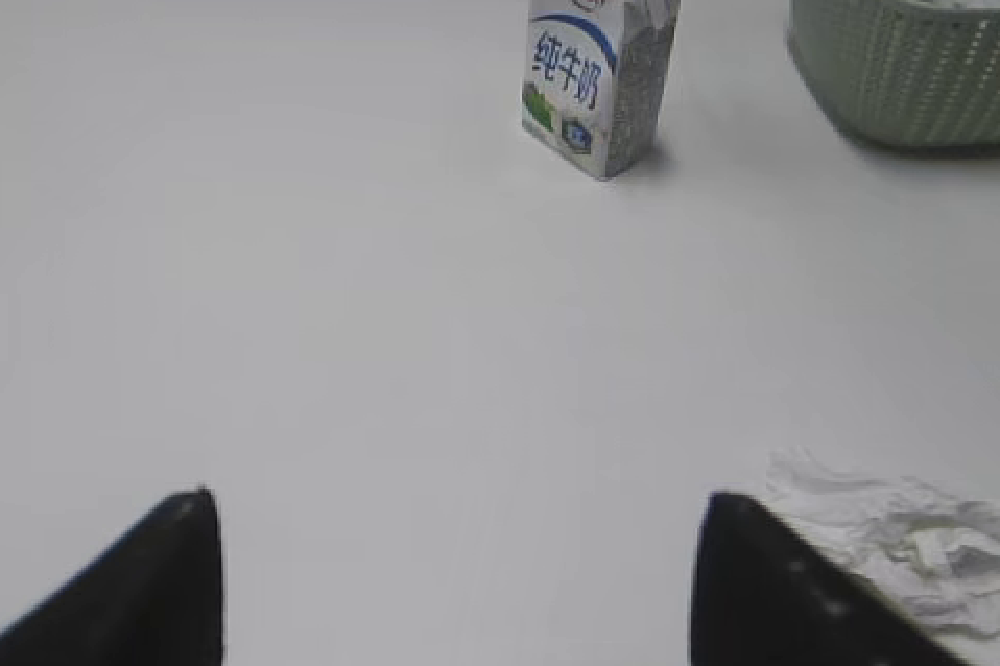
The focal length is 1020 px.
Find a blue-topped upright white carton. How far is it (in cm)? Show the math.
Position in the image: (600, 55)
Endpoints: (528, 43), (669, 57)
Apparent size = √((669 − 528)² + (57 − 43)²) = 142 px
Actual size ≈ 6.9 cm
Distance = focal length × actual size ÷ apparent size = 1020 × 6.9 ÷ 142 = 49.6 cm
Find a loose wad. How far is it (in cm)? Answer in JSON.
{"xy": [923, 535], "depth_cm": 36.5}
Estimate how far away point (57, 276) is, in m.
0.481
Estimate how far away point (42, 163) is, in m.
0.538
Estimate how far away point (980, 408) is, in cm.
42.0
